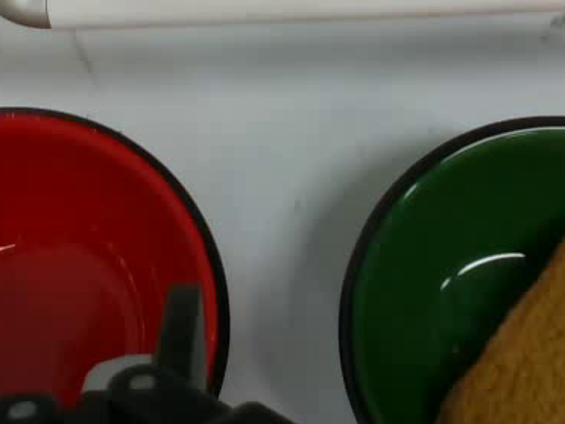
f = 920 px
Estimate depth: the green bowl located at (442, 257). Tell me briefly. Approximately 34.2 cm.
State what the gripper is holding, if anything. Nothing visible
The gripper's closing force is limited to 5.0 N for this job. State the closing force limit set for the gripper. 5.0 N
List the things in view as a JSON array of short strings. ["red bowl", "green bowl", "yellowish-brown fuzzy item", "white surface", "pale bar", "dark gripper"]
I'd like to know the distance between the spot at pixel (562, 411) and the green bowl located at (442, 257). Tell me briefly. Close to 6.7 cm.
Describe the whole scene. Two dark-rimmed bowls, one red on the left and one green on the right, sit on a white surface. A fuzzy yellowish-brown item is at the green bowl, and a pale bar runs along the top of the view. Dark gripper parts show at the lower left, in front of the red bowl.
